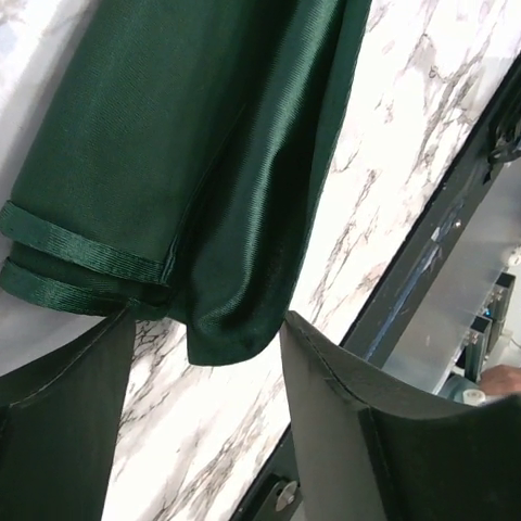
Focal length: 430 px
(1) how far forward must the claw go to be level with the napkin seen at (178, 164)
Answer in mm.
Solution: 38
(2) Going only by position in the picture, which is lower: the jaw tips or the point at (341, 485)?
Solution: the point at (341, 485)
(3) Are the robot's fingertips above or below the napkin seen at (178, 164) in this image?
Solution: below
